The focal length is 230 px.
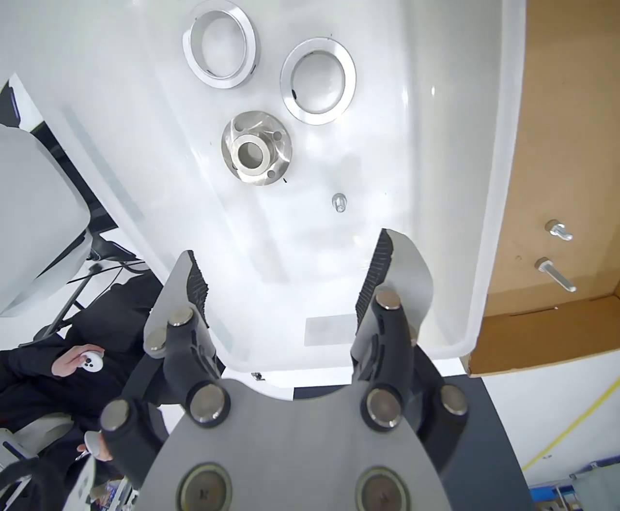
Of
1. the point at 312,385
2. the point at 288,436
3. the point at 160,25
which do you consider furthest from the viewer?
the point at 312,385

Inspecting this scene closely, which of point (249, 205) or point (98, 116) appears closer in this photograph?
point (98, 116)

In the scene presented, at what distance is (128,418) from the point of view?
0.062 m

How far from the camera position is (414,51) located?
14.2 centimetres

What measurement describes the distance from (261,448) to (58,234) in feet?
1.156

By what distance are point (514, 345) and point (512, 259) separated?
97 mm

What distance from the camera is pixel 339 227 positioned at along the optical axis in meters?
0.225

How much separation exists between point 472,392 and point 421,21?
1063mm

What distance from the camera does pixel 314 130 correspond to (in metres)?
0.178

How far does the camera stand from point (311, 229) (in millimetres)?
229

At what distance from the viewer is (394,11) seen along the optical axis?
133 mm

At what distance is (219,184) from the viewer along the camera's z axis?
0.212 meters

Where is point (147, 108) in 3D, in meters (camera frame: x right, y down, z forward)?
(-0.114, -0.105, 0.172)

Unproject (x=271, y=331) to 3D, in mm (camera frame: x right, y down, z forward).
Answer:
(-28, 85, 230)

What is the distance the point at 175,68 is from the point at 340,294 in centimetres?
26.0

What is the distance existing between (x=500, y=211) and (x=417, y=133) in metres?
0.096

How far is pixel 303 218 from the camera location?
0.734ft

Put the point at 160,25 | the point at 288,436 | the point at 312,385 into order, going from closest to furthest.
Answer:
1. the point at 288,436
2. the point at 160,25
3. the point at 312,385

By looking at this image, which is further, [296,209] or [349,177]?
[296,209]

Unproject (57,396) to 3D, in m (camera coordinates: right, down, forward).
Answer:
(-0.764, 0.480, 0.680)

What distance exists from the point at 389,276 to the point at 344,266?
0.161m

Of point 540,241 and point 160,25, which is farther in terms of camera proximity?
point 540,241

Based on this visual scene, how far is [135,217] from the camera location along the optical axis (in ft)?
0.449
